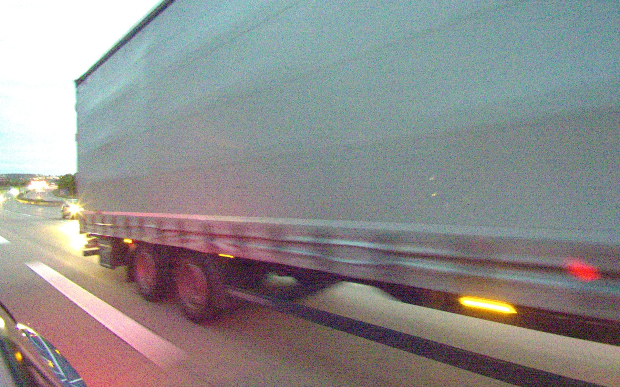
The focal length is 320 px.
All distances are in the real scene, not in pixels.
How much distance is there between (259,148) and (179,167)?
1.43m

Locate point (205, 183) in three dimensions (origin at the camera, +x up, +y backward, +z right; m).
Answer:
(0.10, -3.50, -1.09)

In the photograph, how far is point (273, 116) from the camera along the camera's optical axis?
2755mm

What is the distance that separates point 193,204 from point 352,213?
6.85 feet

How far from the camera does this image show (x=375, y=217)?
2.01 metres

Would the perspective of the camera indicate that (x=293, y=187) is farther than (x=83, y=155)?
No

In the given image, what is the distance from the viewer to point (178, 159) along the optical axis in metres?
3.89

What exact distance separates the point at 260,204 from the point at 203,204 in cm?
86

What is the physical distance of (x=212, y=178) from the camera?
3.48 meters

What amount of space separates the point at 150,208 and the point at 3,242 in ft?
36.8

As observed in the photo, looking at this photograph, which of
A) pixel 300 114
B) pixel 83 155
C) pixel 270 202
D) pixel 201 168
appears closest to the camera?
pixel 300 114

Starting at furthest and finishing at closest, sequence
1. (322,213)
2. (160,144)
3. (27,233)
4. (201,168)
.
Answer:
(27,233) → (160,144) → (201,168) → (322,213)

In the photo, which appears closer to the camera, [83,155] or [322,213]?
[322,213]

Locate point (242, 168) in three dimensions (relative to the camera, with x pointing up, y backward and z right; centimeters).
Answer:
(22, -308, -60)

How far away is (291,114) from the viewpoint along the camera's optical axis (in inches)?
103

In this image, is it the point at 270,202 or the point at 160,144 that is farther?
the point at 160,144

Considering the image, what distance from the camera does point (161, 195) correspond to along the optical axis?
413 cm

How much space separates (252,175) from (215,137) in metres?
0.65

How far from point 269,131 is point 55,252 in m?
9.44

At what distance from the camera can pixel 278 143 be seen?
8.97ft

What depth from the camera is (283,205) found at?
2.72 m

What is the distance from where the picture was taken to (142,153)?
4.50 metres

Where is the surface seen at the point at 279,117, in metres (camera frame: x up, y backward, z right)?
(0.62, -2.72, -0.22)
